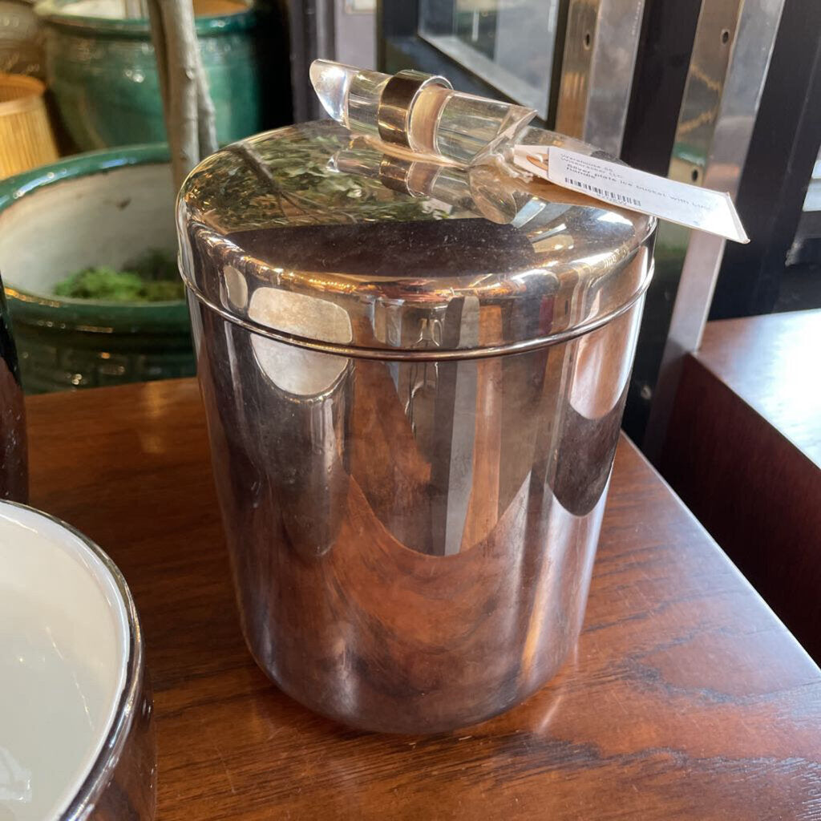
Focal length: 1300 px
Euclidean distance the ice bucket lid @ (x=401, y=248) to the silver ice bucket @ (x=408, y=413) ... 53 mm
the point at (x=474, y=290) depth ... 404 mm
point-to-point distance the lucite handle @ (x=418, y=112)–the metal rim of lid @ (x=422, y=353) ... 112 mm
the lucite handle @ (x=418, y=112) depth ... 477 mm
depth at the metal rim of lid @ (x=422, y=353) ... 411 mm
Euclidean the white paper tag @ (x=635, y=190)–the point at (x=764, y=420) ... 237 mm
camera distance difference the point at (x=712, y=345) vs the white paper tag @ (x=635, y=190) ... 267 mm
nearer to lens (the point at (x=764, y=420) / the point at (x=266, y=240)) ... The point at (x=266, y=240)
